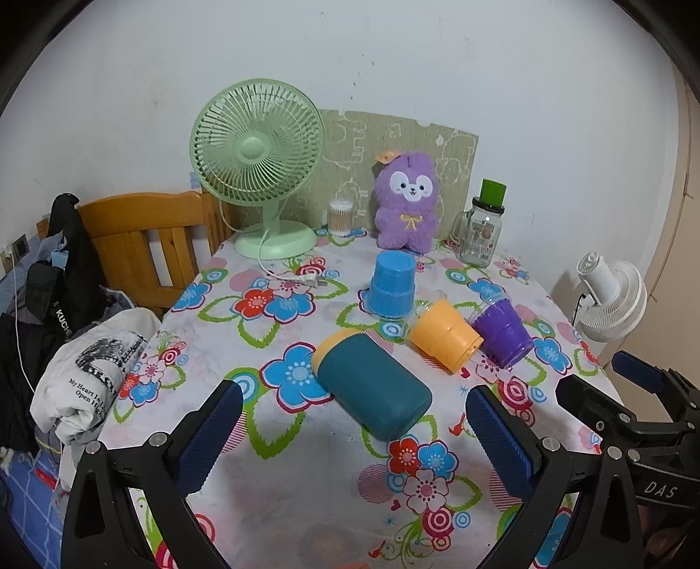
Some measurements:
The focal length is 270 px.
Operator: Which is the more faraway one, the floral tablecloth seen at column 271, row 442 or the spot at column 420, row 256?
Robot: The spot at column 420, row 256.
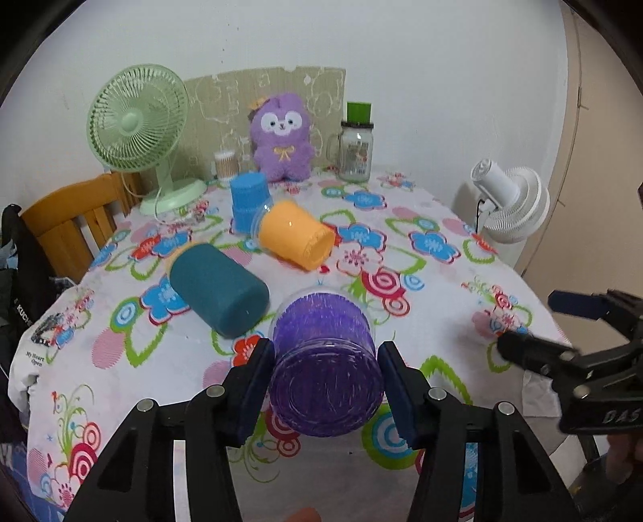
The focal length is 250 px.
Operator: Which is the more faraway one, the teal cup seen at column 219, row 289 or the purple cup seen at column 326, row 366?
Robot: The teal cup.
